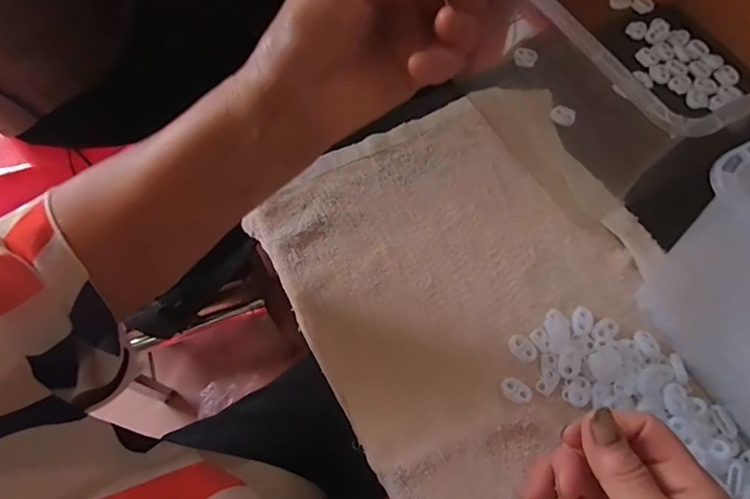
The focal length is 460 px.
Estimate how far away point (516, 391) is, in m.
0.322
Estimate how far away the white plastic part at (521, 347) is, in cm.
33.6
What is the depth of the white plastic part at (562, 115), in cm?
42.0
